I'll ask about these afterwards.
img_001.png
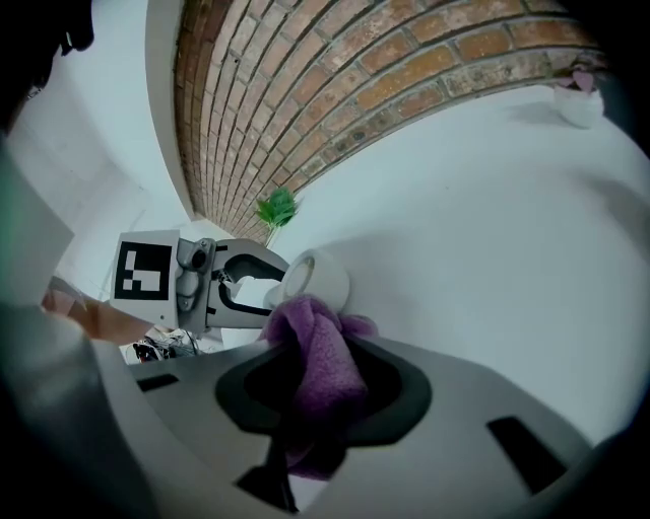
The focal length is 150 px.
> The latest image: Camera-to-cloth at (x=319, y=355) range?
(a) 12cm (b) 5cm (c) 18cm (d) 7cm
(d)
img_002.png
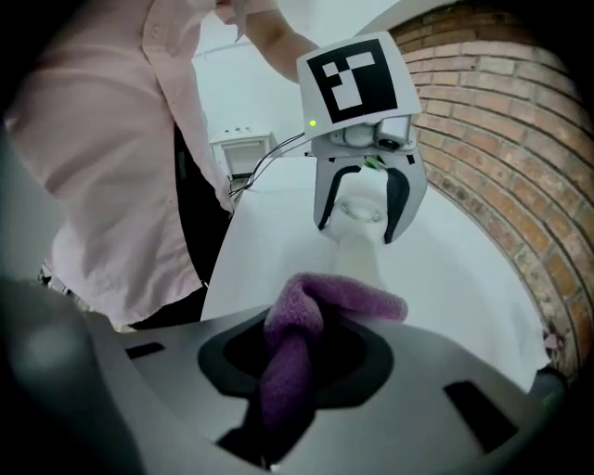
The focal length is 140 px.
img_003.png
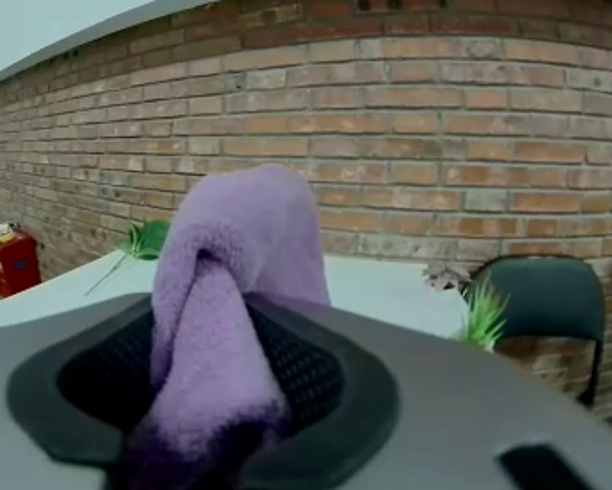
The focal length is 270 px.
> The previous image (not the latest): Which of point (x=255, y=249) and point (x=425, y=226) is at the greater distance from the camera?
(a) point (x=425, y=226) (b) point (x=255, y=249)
(a)
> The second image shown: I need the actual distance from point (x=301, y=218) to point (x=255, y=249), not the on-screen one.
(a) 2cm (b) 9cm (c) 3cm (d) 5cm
(b)
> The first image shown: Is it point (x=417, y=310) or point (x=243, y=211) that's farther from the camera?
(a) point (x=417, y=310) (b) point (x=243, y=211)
(b)
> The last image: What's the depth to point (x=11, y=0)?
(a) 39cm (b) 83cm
(a)
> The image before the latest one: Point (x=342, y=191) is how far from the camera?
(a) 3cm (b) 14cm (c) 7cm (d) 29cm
(d)
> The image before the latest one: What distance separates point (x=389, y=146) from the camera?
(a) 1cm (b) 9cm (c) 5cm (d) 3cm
(b)
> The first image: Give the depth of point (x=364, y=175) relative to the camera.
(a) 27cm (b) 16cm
(a)
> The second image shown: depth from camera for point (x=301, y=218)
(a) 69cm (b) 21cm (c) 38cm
(b)
